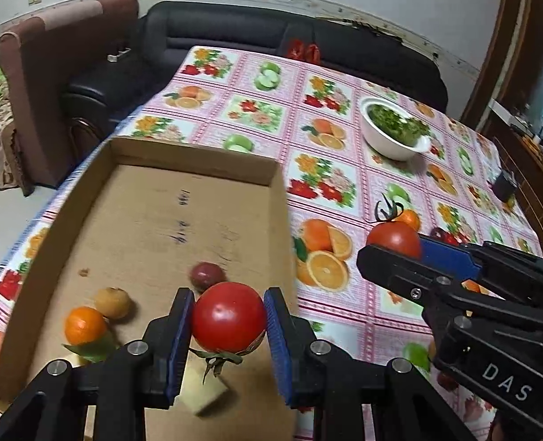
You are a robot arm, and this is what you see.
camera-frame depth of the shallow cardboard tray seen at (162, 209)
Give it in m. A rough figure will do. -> 0.26 metres
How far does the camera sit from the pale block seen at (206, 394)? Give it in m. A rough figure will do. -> 0.14 metres
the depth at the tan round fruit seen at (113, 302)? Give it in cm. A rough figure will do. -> 17 centimetres
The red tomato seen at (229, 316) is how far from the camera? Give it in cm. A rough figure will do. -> 10 centimetres
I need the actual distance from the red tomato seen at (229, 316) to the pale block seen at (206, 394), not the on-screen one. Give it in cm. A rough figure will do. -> 9 centimetres
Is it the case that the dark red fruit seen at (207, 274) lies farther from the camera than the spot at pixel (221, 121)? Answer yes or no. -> no
